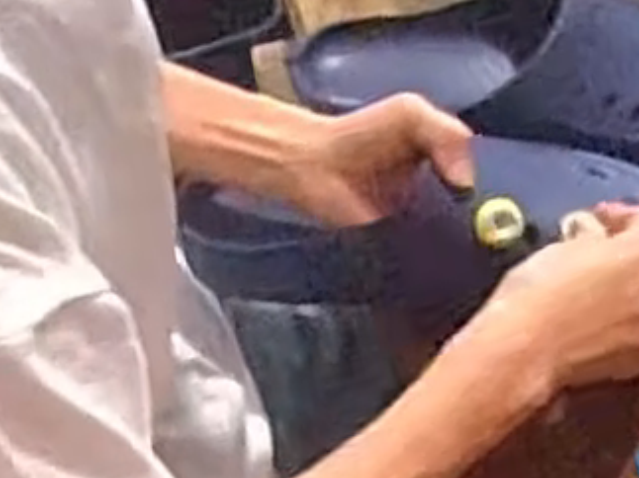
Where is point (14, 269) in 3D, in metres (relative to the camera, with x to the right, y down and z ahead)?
(-0.084, 0.008, 0.407)

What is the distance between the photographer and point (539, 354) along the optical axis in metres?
0.614

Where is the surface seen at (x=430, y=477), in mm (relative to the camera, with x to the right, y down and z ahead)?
(47, 101, 597)

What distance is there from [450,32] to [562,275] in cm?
26.1

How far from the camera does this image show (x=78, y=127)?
0.489m

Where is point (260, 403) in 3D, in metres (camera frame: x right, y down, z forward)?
(-0.033, 0.094, 0.816)

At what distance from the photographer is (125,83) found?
0.543 m

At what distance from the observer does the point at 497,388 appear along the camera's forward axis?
2.002 ft

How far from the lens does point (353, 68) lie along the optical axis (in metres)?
0.851

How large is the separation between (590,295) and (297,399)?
0.908 ft

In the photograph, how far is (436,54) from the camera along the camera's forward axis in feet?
2.766

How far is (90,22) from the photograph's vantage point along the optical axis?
1.652ft

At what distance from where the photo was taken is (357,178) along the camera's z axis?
0.728 m

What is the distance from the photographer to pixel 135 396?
0.492 m
